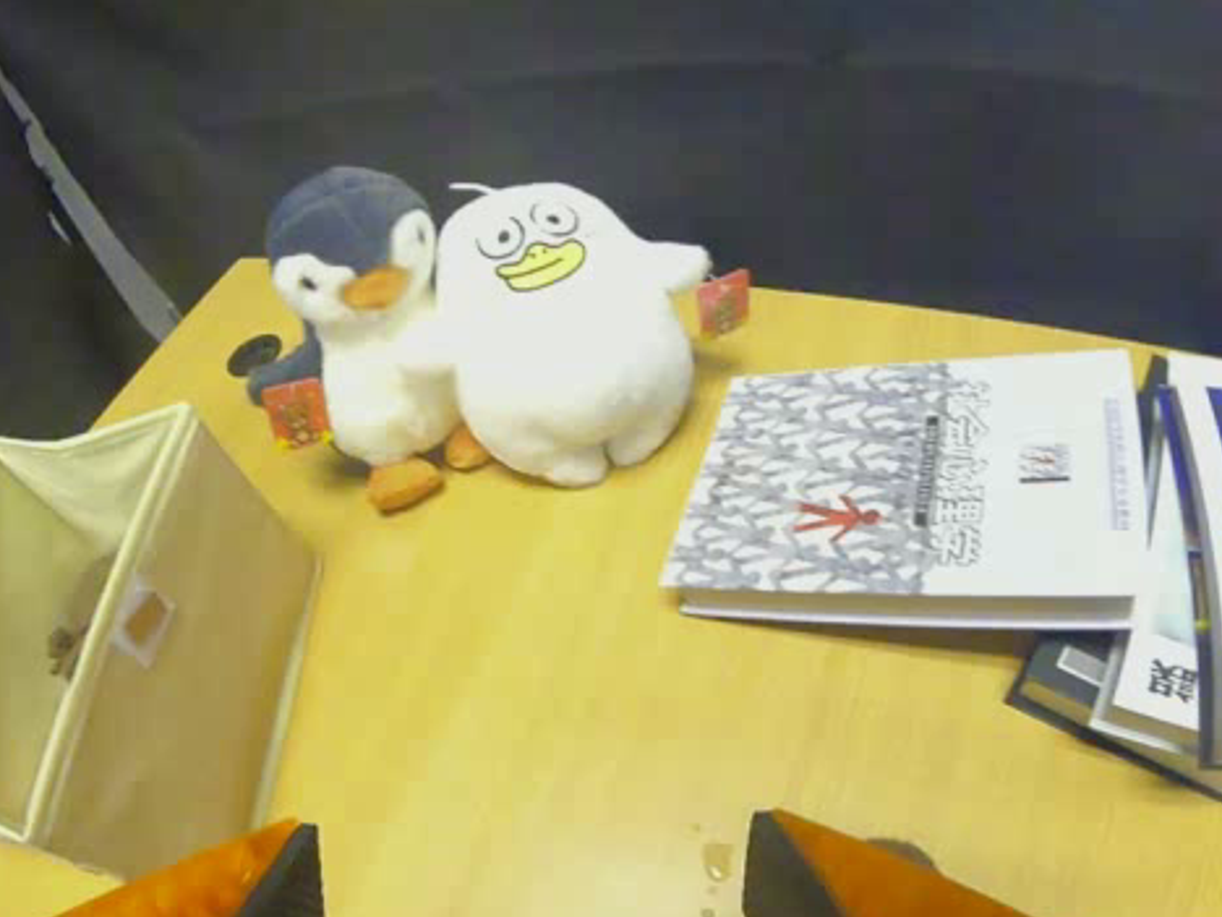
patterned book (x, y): [907, 492]
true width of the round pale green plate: Not found
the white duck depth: 0.467 m
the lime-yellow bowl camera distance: Lime-yellow bowl not visible
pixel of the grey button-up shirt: Can't see any grey button-up shirt
